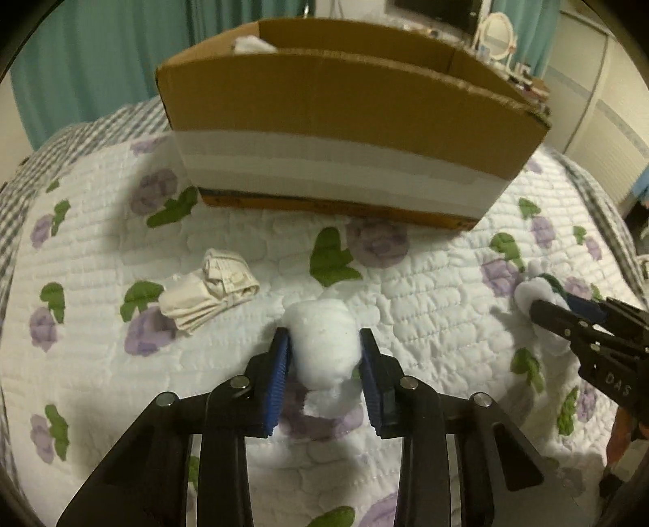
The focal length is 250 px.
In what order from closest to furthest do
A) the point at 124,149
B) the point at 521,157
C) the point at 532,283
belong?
1. the point at 521,157
2. the point at 532,283
3. the point at 124,149

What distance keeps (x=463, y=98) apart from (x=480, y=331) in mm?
139

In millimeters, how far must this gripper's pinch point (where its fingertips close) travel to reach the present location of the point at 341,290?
35

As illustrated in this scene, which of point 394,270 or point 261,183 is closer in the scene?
point 261,183

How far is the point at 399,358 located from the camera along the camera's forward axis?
13.3 centimetres

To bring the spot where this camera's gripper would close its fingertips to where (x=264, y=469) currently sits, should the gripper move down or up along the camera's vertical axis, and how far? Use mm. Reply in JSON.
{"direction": "down", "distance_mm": 61}

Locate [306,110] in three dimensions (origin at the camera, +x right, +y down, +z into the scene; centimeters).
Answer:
(-0.7, -7.2, 9.4)

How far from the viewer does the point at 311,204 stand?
0.158 metres

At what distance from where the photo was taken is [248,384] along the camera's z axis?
0.076 m

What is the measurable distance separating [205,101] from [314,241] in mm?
109

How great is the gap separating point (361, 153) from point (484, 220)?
0.143 meters

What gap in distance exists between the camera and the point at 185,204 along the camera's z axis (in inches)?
6.69

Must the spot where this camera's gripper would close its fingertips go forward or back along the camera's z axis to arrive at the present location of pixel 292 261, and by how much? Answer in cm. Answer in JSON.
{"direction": "forward", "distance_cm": 2.9}

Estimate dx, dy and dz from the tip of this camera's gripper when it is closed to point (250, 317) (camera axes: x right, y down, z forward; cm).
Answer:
(-4.1, -0.9, 0.9)

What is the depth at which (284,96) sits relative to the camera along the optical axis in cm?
8.8

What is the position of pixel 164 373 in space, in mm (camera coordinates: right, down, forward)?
(-90, 58, 115)

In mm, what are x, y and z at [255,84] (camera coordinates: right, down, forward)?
(-28, -81, 83)

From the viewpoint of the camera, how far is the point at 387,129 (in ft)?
0.324

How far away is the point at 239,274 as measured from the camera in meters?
0.136

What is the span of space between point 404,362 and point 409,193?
0.321 ft

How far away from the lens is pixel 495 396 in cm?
11.3

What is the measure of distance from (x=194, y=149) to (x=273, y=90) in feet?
0.198

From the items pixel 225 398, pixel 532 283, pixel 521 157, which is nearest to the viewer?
pixel 225 398

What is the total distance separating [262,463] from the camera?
0.093m

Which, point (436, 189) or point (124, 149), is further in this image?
point (124, 149)

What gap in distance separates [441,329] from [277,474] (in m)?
0.126

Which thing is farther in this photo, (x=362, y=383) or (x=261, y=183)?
(x=261, y=183)
